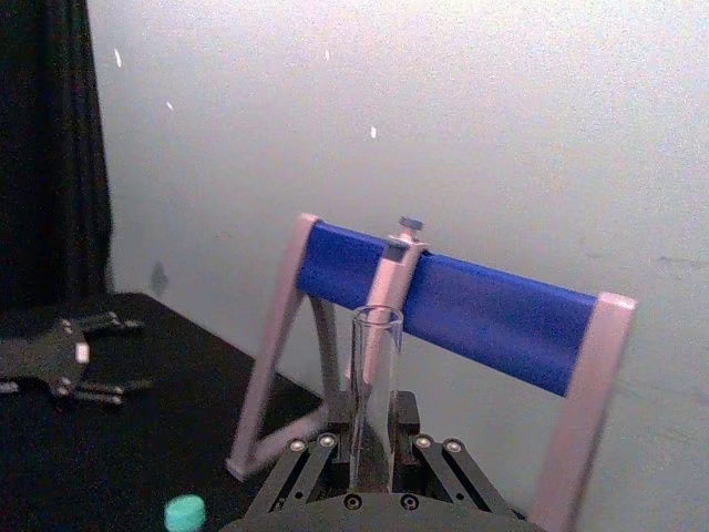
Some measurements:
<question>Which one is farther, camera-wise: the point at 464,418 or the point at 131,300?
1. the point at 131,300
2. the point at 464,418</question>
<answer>1.</answer>
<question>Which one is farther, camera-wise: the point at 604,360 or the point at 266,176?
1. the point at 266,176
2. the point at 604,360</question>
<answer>1.</answer>
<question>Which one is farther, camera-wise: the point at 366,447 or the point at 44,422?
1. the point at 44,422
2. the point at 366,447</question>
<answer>1.</answer>
